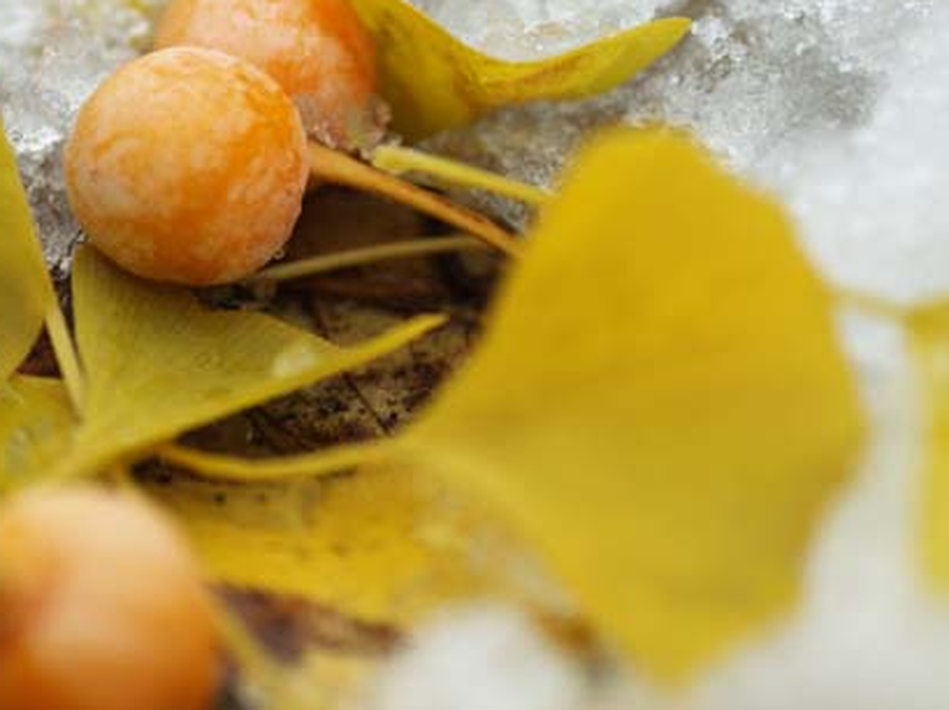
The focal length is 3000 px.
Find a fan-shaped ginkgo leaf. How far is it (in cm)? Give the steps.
Location: (655, 402)
Edge pixels: (641, 133), (674, 671)
Size in the image = √((674 - 641)² + (671 - 133)²) = 539 px
Actual size ≈ 4.5 cm
Distance = focal length × actual size / size in the image = 3000 × 4.5 / 539 = 25.0 cm
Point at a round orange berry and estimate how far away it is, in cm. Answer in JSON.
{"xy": [75, 632], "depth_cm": 24.4}
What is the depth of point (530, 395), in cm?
25.3
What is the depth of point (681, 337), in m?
0.249
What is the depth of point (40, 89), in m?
0.331
